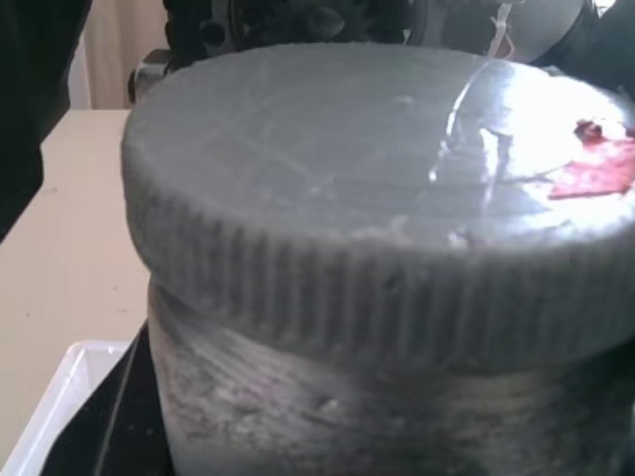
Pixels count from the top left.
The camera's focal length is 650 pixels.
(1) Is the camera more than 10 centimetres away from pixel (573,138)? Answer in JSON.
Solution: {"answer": false}
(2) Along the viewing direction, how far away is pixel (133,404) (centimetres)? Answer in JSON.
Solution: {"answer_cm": 6.6}
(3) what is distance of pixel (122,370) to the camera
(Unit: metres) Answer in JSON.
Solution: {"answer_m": 0.072}
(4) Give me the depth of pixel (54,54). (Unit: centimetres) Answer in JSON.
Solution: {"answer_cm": 7.7}
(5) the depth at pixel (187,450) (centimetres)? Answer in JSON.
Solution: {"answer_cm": 5.9}
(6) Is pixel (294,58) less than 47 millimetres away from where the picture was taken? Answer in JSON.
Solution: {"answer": false}
